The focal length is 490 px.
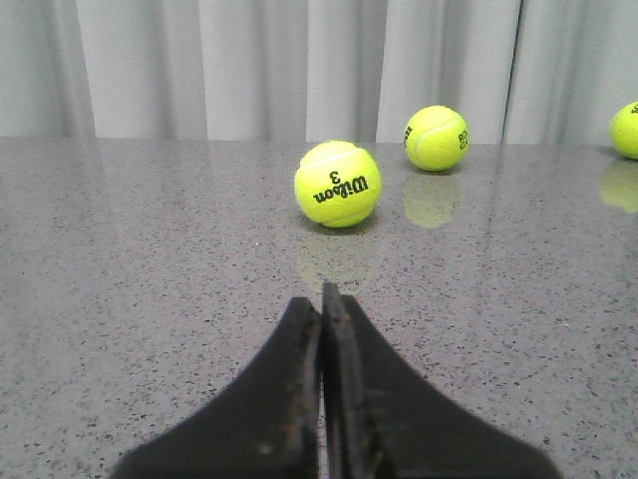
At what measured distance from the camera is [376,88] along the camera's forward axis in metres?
0.627

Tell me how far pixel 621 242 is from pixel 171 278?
1.052 ft

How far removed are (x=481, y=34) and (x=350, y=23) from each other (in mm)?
158

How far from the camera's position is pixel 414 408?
7.1cm

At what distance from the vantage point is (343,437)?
83 millimetres

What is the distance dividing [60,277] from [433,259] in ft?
0.818

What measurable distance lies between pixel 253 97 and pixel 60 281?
38.6 centimetres

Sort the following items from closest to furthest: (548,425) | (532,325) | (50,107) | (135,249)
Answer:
1. (548,425)
2. (532,325)
3. (135,249)
4. (50,107)

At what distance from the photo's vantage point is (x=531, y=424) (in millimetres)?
205

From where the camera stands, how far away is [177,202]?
1.480 feet

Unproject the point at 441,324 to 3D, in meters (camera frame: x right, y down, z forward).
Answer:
(0.067, 0.059, 0.270)

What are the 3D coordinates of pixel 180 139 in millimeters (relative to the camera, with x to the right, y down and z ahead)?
(-191, -107, 674)

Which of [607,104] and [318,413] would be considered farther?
[607,104]

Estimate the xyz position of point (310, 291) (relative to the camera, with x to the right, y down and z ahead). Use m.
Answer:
(-0.006, 0.046, 0.303)

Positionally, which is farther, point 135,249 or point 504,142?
point 504,142

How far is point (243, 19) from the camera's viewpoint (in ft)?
1.968

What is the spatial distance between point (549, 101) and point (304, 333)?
2.034 feet

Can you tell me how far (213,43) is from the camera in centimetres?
60.9

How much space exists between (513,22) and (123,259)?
50.8 cm

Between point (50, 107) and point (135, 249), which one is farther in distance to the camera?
point (50, 107)

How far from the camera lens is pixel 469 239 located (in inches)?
14.56

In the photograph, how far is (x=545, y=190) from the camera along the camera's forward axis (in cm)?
46.7

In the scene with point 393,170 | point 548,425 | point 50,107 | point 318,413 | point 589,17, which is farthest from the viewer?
point 50,107
